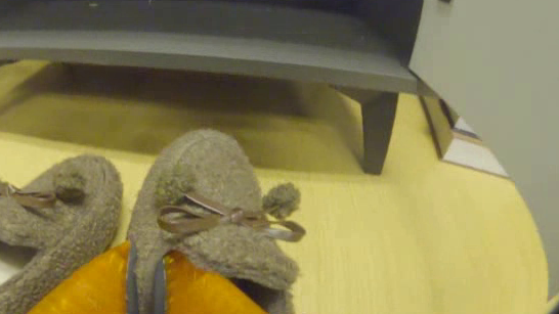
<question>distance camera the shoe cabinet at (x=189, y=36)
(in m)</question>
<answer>0.251 m</answer>
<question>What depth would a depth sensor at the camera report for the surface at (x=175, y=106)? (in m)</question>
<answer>0.373 m</answer>
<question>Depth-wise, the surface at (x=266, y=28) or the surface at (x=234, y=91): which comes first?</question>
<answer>the surface at (x=266, y=28)</answer>
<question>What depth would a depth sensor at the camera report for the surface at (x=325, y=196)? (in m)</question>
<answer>0.299 m</answer>
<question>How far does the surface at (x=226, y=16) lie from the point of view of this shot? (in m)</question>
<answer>0.324 m</answer>
